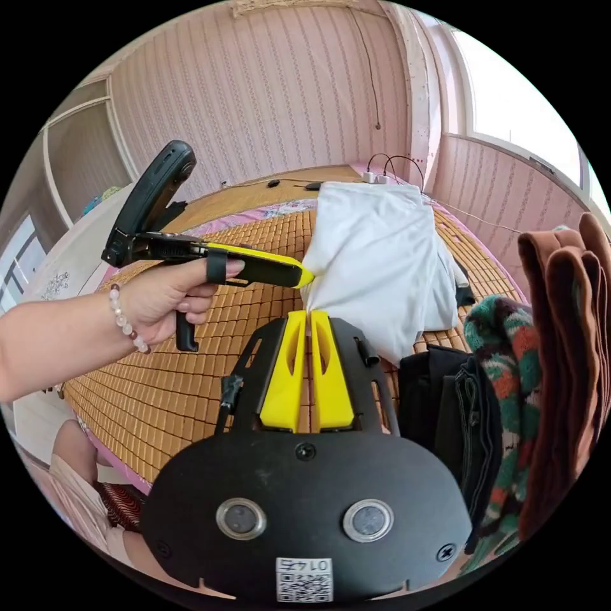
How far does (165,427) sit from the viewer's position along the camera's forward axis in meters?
0.217

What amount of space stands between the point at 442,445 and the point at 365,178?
94.5 centimetres

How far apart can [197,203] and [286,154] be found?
2.795 feet

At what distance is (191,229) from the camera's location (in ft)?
2.522

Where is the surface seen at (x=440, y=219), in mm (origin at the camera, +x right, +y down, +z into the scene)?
(472, -328, 476)

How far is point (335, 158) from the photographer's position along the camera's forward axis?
117.1 centimetres

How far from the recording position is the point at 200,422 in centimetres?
22.2

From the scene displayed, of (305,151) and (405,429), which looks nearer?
(405,429)

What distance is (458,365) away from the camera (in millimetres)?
175

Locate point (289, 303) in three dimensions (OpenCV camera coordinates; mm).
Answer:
(-35, -16, 341)

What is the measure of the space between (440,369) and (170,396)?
17.06 inches

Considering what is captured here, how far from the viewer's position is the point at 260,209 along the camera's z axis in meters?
0.708

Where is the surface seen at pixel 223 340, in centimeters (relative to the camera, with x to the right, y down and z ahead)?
(-15.6, 5.2, 31.1)

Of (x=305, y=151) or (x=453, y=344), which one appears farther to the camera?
(x=305, y=151)

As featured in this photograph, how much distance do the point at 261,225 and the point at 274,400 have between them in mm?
648

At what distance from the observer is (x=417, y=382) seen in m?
0.186

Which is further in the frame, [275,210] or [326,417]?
[275,210]

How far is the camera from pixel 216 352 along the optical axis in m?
0.298

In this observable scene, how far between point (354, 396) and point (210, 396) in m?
0.273

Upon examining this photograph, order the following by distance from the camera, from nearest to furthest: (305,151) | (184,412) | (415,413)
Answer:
1. (415,413)
2. (184,412)
3. (305,151)

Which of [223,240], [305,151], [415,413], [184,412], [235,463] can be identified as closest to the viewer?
[235,463]

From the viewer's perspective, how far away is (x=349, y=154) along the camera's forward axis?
1140 millimetres

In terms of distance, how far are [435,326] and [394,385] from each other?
117 mm
